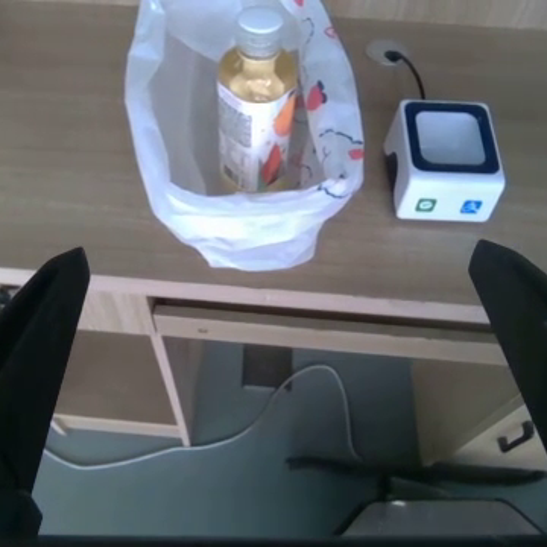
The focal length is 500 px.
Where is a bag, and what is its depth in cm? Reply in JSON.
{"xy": [252, 230], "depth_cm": 40.3}
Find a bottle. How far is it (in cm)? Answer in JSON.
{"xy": [259, 67], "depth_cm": 39.5}
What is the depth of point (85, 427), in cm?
102.7
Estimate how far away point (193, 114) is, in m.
0.532
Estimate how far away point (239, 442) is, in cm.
104.1
